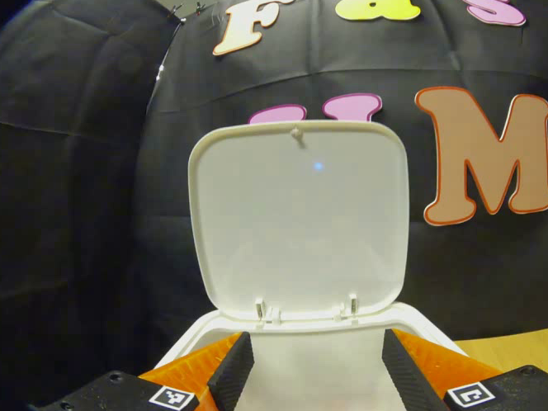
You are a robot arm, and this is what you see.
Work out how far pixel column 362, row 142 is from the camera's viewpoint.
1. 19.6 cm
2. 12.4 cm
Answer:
1.
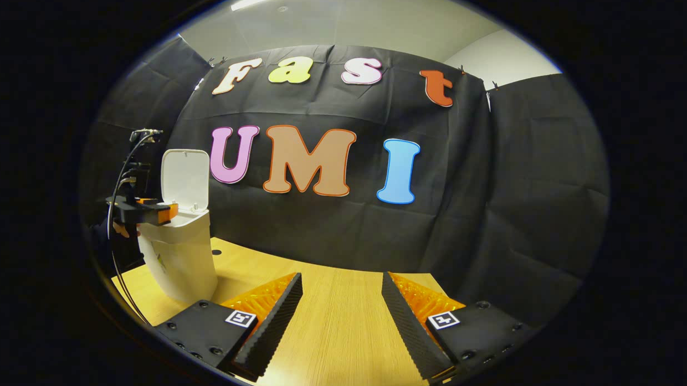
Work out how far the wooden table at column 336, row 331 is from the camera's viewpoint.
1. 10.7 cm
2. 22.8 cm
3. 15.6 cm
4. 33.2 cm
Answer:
4.
